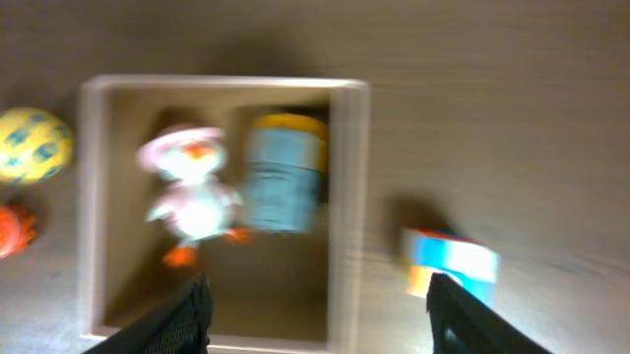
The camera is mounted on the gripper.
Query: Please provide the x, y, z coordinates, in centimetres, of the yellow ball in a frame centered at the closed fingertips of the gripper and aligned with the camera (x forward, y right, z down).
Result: (18.8, -24.7, -7.0)
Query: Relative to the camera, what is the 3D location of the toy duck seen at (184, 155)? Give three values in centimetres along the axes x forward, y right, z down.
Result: (26.9, -10.7, -1.7)
